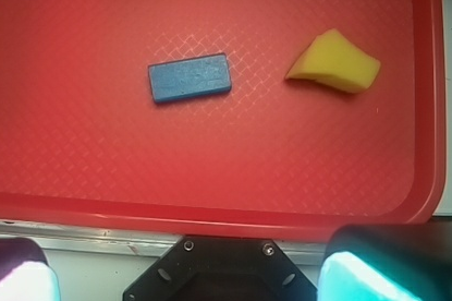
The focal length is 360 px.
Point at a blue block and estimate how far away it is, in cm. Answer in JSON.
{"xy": [198, 76], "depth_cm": 28.0}
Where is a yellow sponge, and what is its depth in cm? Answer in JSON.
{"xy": [331, 61], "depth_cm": 26.6}
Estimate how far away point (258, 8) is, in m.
0.303
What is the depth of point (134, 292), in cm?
25.3
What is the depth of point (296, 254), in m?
0.276
